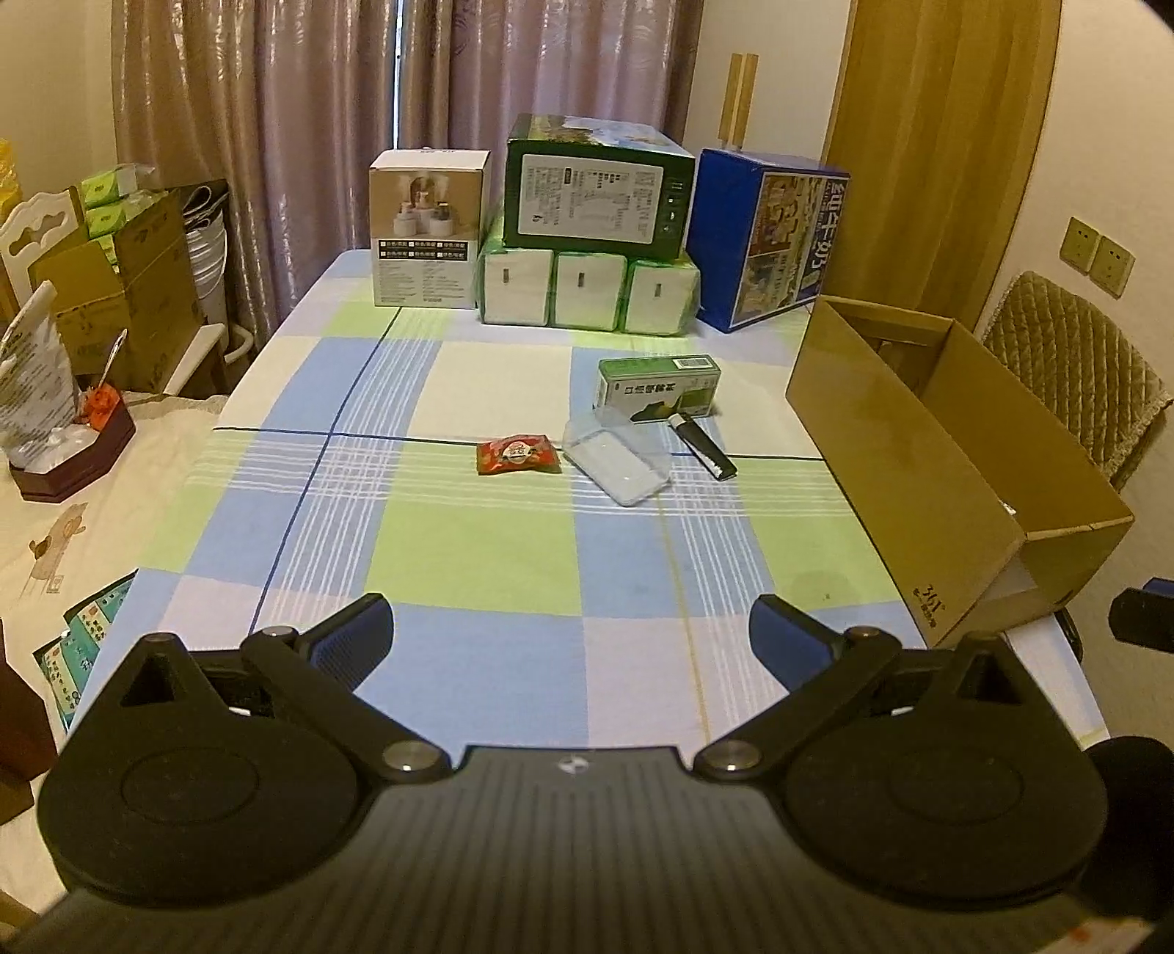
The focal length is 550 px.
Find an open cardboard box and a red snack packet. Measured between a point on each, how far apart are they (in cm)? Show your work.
Open cardboard box: at (940, 470), depth ≈ 34.2 cm
Red snack packet: at (518, 456), depth ≈ 45.8 cm
Difference in the image plane ≈ 31.9 cm
Depth difference = 45.8 - 34.2 = 11.6 cm
Straight-line distance = √(difference in the image plane² + depth difference²) = √(31.9² + 11.6²) = 33.9 cm
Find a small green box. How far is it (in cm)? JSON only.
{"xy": [657, 382], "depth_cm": 49.7}
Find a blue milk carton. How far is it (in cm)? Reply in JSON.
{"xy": [767, 235], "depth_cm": 62.5}
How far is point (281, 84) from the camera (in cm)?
112.2
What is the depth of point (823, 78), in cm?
66.9
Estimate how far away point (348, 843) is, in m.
0.043
